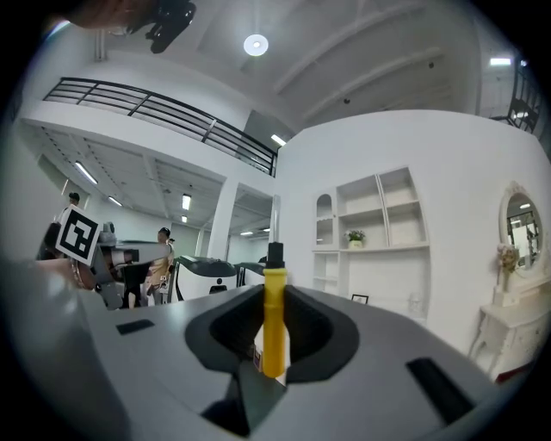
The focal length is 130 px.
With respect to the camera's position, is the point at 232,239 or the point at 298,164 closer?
the point at 298,164

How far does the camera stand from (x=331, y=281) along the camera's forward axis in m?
1.265

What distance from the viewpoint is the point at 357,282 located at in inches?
42.02

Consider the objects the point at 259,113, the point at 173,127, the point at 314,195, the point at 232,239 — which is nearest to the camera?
the point at 314,195

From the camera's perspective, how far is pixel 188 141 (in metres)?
1.632

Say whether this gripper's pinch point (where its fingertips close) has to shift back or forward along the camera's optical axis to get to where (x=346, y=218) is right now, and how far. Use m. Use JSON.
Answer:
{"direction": "forward", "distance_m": 1.059}

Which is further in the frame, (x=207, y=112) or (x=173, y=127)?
(x=207, y=112)

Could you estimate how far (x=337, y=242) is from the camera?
109.1 cm

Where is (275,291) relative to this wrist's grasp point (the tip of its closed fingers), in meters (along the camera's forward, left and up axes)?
(-0.004, -0.005, -0.006)

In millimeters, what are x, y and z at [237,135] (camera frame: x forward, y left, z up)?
(2572, 919, 1965)

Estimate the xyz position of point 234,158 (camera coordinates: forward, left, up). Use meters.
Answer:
(2.155, 0.777, 1.141)

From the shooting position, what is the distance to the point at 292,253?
1.807 metres

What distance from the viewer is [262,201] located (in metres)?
3.491

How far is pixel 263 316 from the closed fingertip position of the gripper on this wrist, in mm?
31

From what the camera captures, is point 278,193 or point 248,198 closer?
point 278,193

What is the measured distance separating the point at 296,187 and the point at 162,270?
8.501ft

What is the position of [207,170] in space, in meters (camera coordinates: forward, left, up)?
(1.828, 1.098, 0.818)

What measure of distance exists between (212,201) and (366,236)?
3.606m

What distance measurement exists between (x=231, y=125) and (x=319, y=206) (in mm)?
2692

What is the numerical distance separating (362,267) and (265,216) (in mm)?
3760

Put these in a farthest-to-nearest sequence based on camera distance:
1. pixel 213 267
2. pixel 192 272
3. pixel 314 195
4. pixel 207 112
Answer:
pixel 207 112 > pixel 314 195 > pixel 213 267 > pixel 192 272

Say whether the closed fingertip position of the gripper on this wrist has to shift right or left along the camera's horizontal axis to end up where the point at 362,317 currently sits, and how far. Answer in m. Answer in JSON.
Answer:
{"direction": "right", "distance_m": 0.052}

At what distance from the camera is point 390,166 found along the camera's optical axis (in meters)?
1.022

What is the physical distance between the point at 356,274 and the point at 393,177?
96.4cm

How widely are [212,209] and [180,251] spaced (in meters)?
3.419

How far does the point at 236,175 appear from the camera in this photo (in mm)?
2134

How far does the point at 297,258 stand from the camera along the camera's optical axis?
1715 mm
